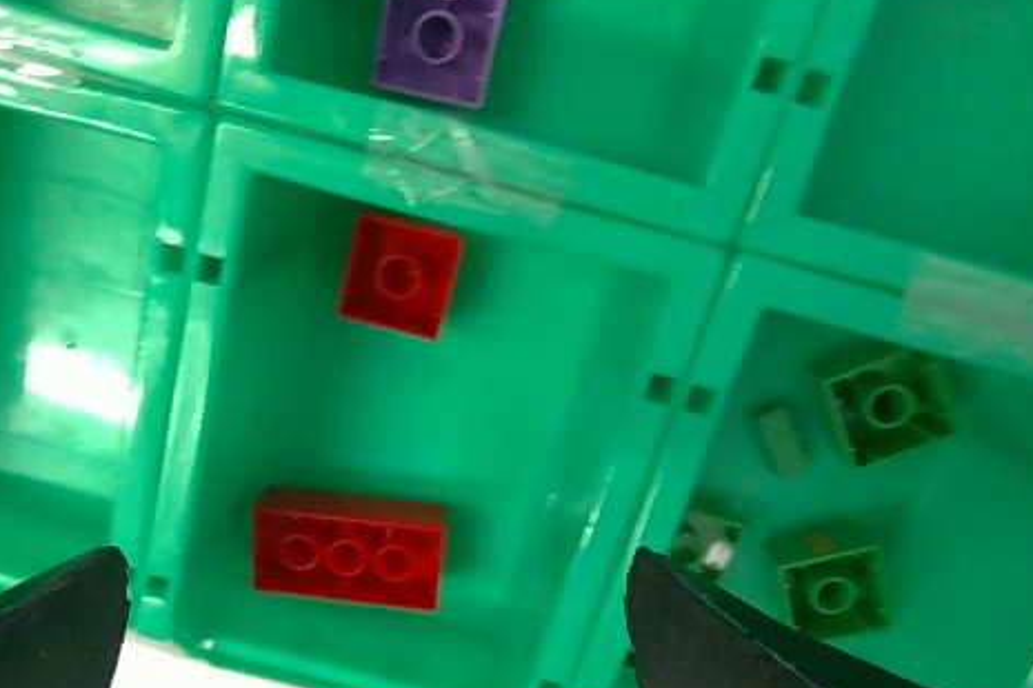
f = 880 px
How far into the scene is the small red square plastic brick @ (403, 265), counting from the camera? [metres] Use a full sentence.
Seen from the camera, the small red square plastic brick @ (403, 265) lies at a depth of 0.259 metres.

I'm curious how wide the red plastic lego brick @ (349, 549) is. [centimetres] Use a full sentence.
Measured across, the red plastic lego brick @ (349, 549) comes to 3.5 centimetres.

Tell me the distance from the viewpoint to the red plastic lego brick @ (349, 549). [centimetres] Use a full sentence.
The distance between the lens and the red plastic lego brick @ (349, 549) is 29.3 centimetres.

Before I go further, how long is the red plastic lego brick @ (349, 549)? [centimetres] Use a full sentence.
Measured along its longest side, the red plastic lego brick @ (349, 549) is about 6.4 centimetres.

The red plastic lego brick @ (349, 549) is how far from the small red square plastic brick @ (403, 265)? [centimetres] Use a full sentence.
The small red square plastic brick @ (403, 265) and the red plastic lego brick @ (349, 549) are 9.6 centimetres apart.

